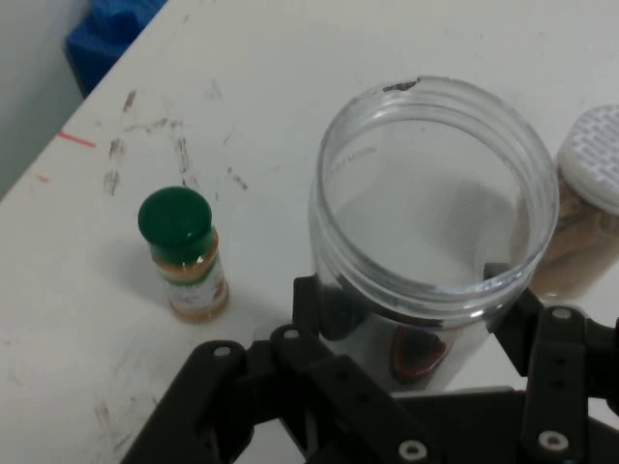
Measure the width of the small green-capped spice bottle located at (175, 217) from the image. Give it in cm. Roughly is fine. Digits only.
3
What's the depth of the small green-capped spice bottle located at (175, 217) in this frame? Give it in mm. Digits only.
295
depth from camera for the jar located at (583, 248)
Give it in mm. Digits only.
335
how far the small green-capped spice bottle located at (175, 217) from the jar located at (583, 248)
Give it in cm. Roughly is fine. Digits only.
23
